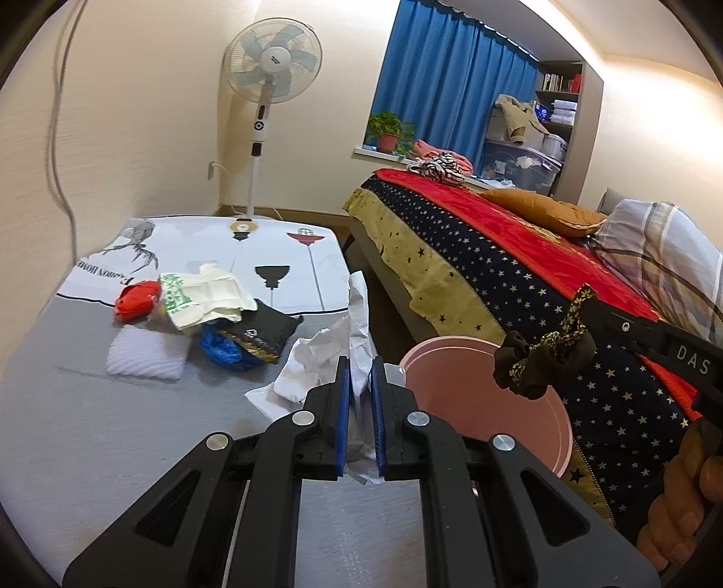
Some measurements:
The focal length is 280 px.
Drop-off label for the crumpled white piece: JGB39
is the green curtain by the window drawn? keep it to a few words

curtain is blue, and it's drawn

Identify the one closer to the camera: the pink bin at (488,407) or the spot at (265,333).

The spot at (265,333)

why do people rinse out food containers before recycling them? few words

so leftover food doesn't contaminate the recycling

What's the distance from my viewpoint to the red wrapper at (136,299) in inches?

9.8 inches

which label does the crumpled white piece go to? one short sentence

It goes to JGB39.

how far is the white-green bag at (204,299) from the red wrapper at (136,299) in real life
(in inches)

3.9 inches

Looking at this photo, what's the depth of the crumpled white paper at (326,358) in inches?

5.7 inches

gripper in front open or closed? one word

Closed

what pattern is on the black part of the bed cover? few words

small gold stars

